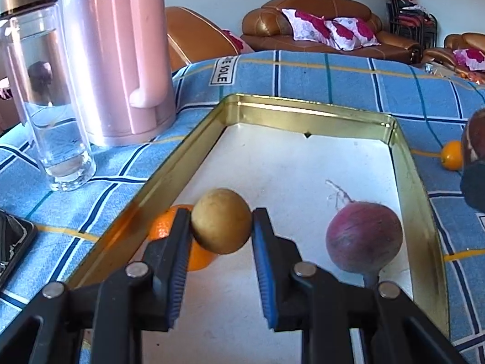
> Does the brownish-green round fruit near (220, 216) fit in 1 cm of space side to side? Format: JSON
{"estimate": false}
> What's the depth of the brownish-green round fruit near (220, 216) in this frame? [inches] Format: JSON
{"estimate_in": 4.1}
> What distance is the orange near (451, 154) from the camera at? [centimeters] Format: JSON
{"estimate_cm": 24.4}
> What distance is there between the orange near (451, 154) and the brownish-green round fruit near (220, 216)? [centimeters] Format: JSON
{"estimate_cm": 30.4}
